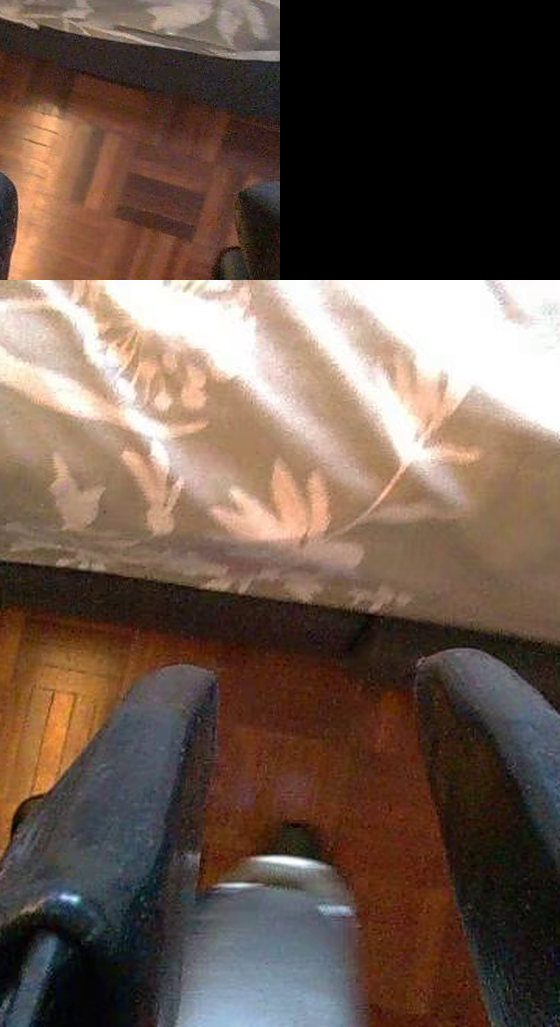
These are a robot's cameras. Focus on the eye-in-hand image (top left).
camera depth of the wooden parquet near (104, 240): 665 millimeters
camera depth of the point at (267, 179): 685 millimeters
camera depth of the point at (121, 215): 672 millimeters
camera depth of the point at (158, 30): 460 millimeters
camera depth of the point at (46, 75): 705 millimeters
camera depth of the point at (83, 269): 657 millimeters
